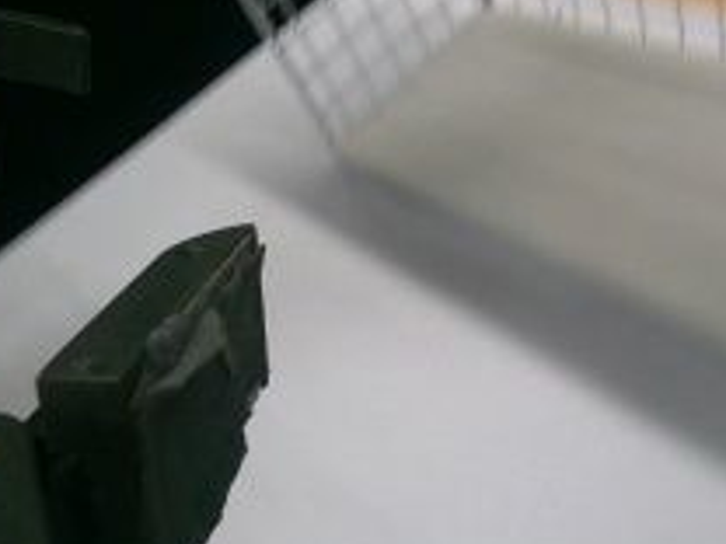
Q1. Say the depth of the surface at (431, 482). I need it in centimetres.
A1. 32.3cm.

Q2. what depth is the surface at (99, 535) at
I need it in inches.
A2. 2.9in.

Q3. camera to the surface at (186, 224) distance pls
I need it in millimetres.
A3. 497mm.

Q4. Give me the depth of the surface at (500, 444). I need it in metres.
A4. 0.319m.

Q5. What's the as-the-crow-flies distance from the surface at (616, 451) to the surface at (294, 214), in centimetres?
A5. 24.3cm.

